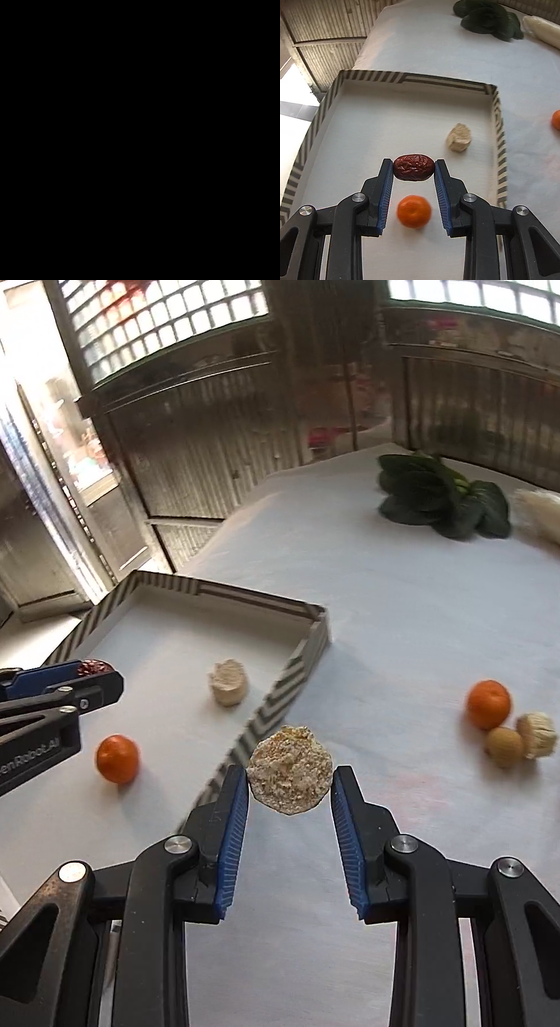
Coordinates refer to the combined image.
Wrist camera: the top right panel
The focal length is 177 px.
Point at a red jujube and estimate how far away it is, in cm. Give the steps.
Pixel: (413, 167)
Edge pixels: (414, 154), (414, 181)
Size in pixels = 181 - 154 = 27 px
Actual size ≈ 1.9 cm
Depth = focal length × actual size / size in pixels = 177 × 1.9 / 27 = 12.5 cm
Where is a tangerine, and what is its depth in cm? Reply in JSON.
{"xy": [414, 211], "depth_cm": 14.7}
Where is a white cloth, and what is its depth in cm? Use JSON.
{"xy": [429, 33], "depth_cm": 34.4}
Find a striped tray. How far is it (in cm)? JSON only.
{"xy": [500, 136], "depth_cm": 18.4}
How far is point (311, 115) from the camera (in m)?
1.230
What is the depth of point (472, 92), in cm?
23.0
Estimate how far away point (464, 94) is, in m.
0.234
